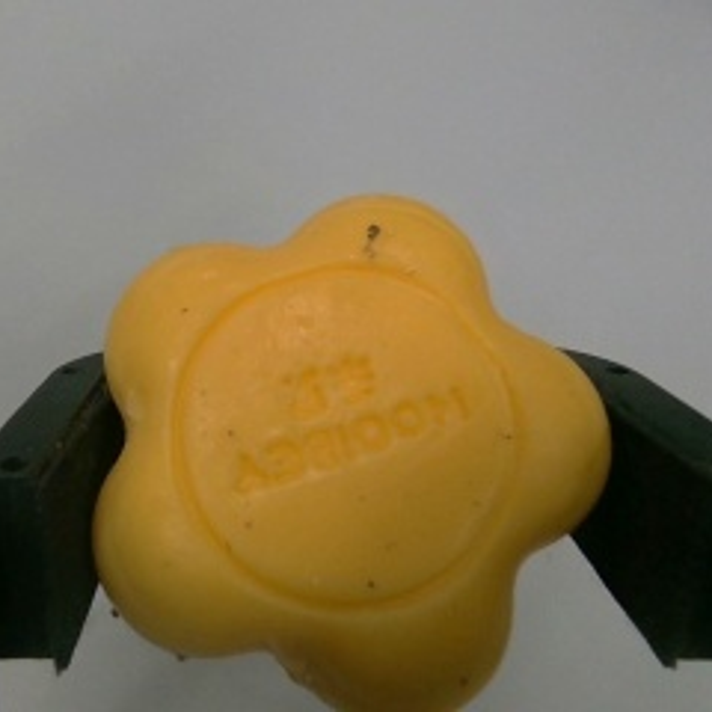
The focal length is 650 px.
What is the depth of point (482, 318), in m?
0.074
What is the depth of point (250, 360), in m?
0.070
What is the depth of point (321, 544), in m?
0.066
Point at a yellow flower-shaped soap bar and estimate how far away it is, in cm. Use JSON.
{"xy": [366, 452], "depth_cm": 6.7}
